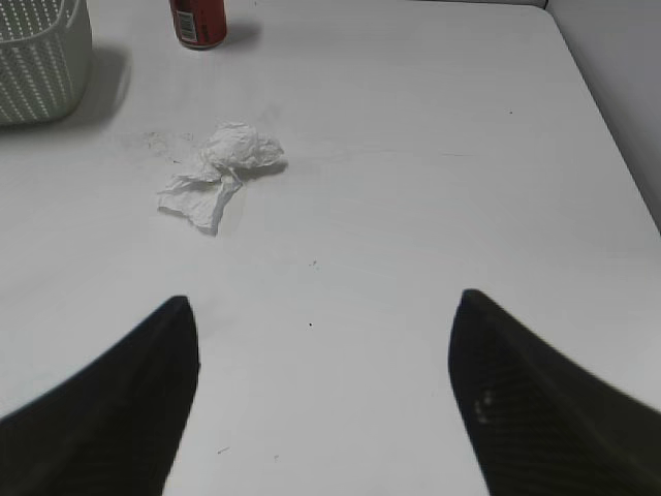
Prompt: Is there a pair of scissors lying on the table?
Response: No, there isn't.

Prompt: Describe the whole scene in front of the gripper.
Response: A mostly empty white tabletop holds a crumpled white tissue, with part of a grey basket at the upper left and the lower part of a red can at the top edge. Two dark gripper fingers reach in from the bottom corners, and a few small dark specks are scattered on the table.

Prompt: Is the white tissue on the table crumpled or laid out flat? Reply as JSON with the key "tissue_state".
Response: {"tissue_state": "crumpled"}

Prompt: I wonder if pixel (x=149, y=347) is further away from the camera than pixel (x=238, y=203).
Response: no

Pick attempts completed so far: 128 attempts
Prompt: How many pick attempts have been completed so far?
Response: So far, 128 attempts have been completed.

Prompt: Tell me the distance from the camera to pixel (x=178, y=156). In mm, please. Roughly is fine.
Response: ~438 millimetres

